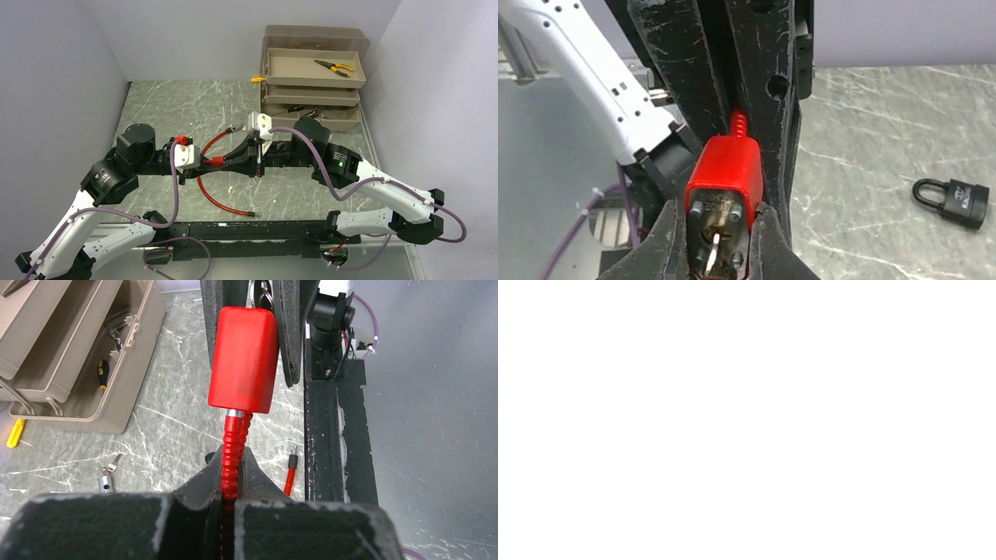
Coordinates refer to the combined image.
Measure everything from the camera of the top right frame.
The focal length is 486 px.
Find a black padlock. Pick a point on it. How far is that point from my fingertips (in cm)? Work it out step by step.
Where the fingertips would meet: pixel (724, 216), depth: about 14.9 cm
Black padlock: pixel (954, 203), depth: about 59.5 cm
Forward = object depth - fingertip depth = 59.5 - 14.9 = 44.6 cm
Right of the fingertips: about 26.5 cm
Down from the fingertips: about 4.1 cm
Distance = sqrt(forward^2 + right^2 + down^2) = sqrt(44.6^2 + 26.5^2 + 4.1^2) = 52.0 cm
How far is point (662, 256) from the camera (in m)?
0.099
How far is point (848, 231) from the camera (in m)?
0.601
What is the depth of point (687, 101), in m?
0.176
